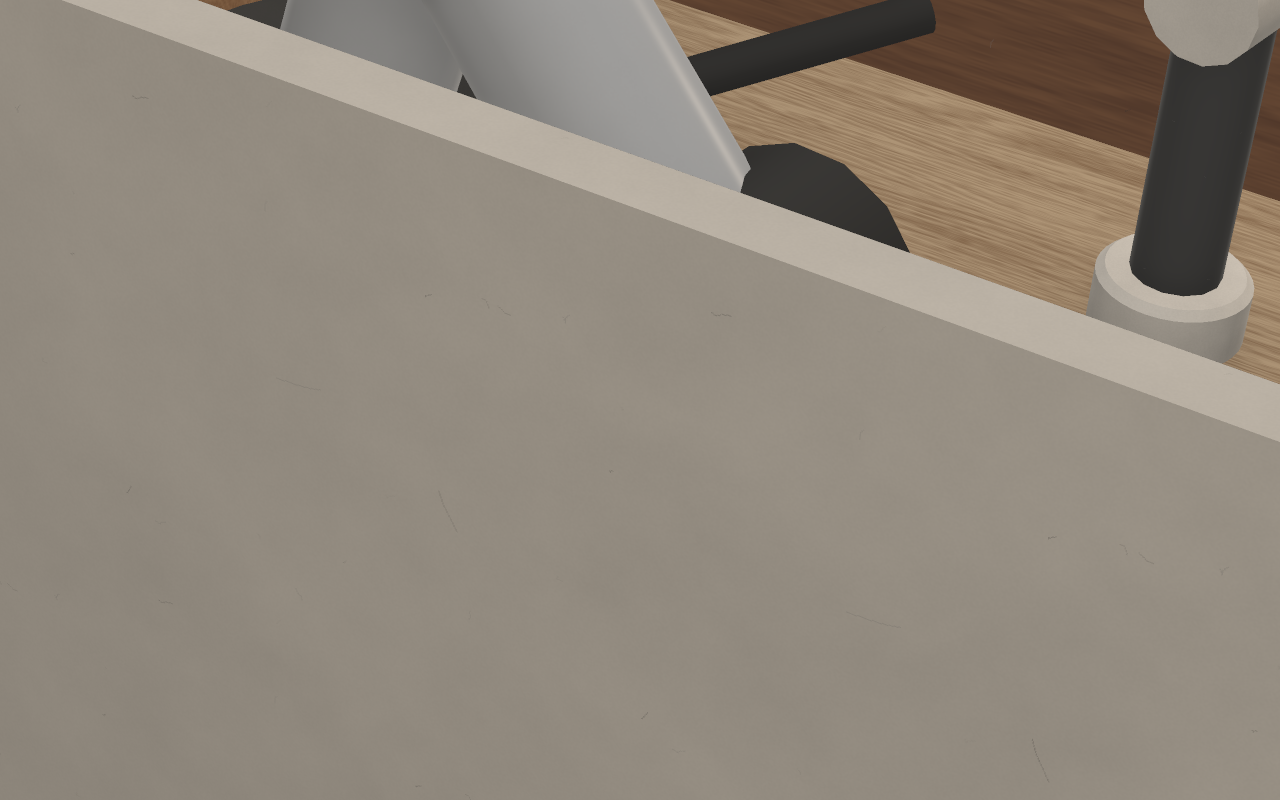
Prompt: How far off is the spot at x=1134, y=317 from whoever took this picture, in feet? Round it.
Response: 4

Prompt: Of the spot at x=1097, y=497 and the spot at x=1147, y=192, which is a longer way from the camera?
Response: spot at x=1147, y=192

Prompt: camera-to-spot at x=1260, y=178 minus camera-to-spot at x=782, y=160, in feet? Round it.
Response: 3

Prompt: From where this photo was taken, how far away is the spot at x=1095, y=280, in feet? Round it.
Response: 4

Prompt: The spot at x=1097, y=497 from the spot at x=1273, y=191, distance, in feet? Round it.
Response: 4

Prompt: If I'm looking through this camera, how far away is the spot at x=1273, y=191, in feet? Round it.
Response: 6

